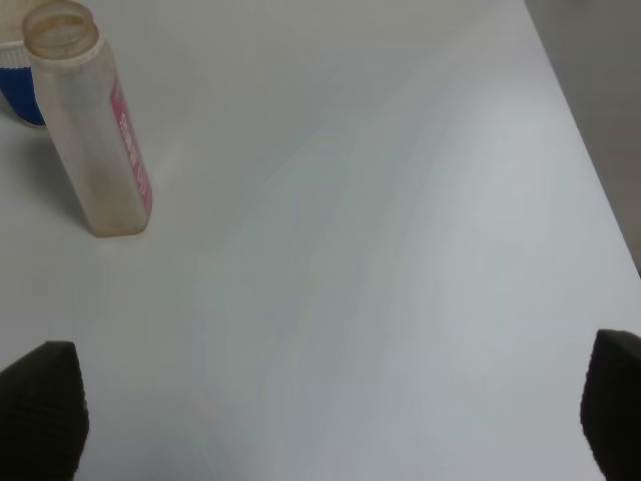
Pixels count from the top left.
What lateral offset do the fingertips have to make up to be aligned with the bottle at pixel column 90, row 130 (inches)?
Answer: 5.2 in left
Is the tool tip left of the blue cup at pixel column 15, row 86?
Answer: no
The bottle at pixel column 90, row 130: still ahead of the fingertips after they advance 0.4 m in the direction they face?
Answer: no
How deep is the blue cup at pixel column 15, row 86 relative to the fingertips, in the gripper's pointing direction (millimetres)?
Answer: 357 mm
